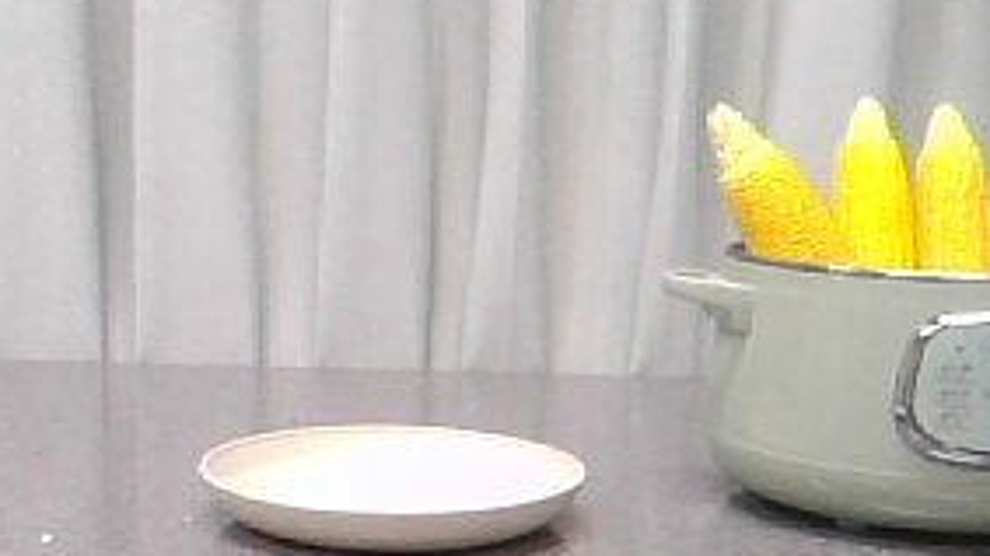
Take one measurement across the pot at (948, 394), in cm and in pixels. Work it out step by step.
Actual size ~ 12.2 cm
Edges: (948, 274), (948, 529)
Apparent size = 529 - 274 = 255 px
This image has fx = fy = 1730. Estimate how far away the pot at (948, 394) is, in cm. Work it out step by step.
Depth = focal length * actual size / apparent size = 1730 * 12.2 / 255 = 82.8 cm
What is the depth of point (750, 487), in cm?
90.2
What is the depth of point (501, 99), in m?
1.278
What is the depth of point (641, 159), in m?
1.302
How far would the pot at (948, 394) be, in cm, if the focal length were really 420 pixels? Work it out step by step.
Depth = focal length * actual size / apparent size = 420 * 12.2 / 255 = 20.1 cm
